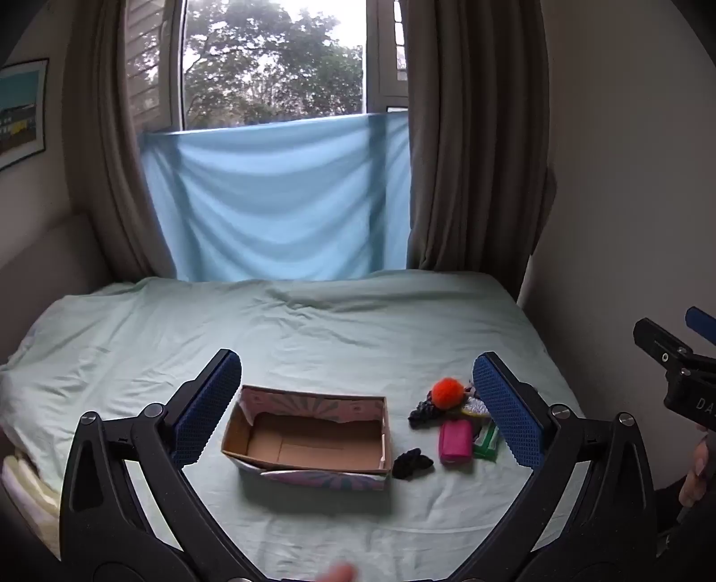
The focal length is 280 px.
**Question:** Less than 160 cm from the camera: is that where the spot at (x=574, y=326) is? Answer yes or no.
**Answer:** Yes

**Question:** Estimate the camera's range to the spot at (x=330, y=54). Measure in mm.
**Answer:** 852 mm, roughly.

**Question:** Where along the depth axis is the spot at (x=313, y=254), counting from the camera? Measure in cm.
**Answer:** Roughly 119.1 cm.

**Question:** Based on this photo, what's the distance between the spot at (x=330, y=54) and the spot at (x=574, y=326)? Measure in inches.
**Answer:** They're about 54.9 in apart.

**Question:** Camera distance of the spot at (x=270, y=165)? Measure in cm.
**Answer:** 100.2 cm from the camera.

